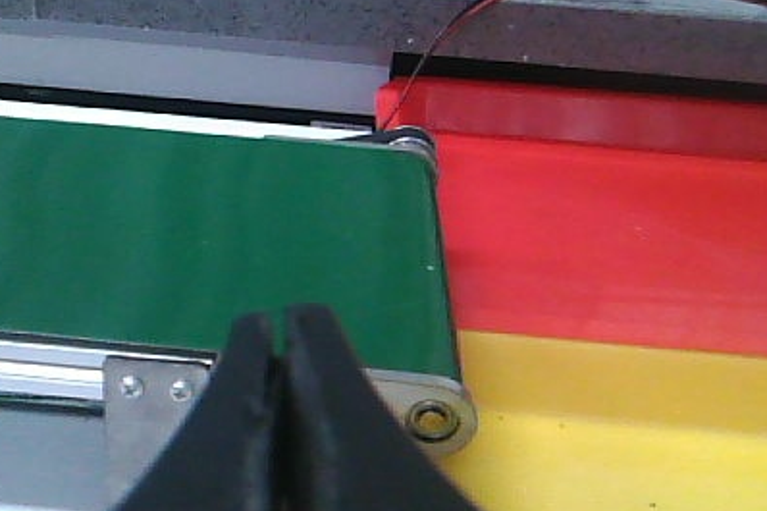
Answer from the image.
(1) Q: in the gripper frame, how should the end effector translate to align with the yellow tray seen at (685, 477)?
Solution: right 0.15m, down 0.17m
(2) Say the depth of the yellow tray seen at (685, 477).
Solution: 0.35m
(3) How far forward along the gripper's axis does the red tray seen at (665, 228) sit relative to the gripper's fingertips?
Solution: 0.36m
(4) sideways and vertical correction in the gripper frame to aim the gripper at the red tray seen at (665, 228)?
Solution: right 0.20m, down 0.16m
